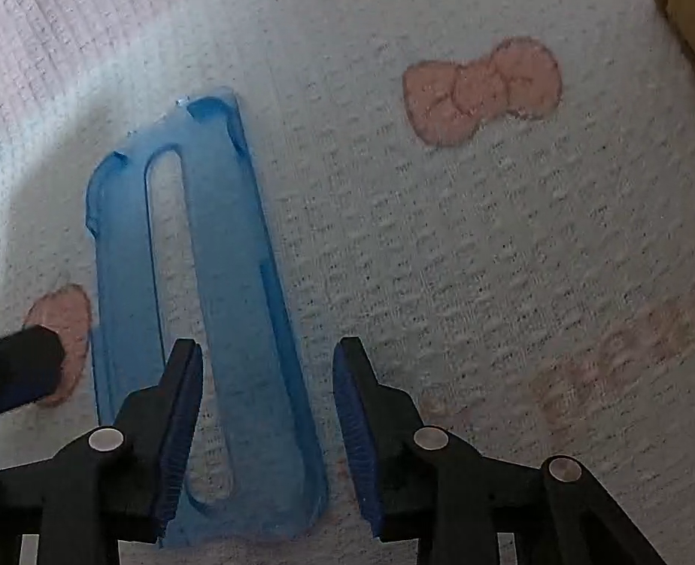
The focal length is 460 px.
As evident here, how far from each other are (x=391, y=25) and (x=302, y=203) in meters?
0.078

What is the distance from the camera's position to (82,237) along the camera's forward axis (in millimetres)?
185

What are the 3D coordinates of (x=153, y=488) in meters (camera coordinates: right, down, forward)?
(-0.032, 0.037, 0.069)

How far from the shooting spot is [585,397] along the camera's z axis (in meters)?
0.107

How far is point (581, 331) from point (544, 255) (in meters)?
0.023

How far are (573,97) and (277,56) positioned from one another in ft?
0.383

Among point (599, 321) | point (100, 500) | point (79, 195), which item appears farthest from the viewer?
point (79, 195)

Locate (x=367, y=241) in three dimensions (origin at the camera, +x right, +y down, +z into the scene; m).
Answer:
(0.006, -0.012, 0.141)

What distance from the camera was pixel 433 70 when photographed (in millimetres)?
145

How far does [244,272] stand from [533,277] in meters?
0.093

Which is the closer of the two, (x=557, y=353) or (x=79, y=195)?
(x=557, y=353)

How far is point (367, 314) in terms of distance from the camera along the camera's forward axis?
0.135m

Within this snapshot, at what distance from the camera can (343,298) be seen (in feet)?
0.457

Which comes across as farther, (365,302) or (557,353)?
(365,302)

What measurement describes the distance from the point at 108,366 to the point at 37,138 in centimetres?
15.8

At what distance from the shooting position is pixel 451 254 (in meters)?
0.130

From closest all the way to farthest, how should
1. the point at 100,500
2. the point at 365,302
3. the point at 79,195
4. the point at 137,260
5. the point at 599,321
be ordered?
the point at 100,500, the point at 599,321, the point at 365,302, the point at 137,260, the point at 79,195

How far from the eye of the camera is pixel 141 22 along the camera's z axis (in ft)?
0.686

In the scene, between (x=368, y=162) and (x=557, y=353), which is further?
(x=368, y=162)

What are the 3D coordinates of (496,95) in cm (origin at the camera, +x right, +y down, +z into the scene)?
(5.0, -5.8, 13.5)

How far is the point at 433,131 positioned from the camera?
141mm

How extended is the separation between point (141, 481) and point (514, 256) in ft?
0.347

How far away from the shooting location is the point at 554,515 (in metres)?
0.066
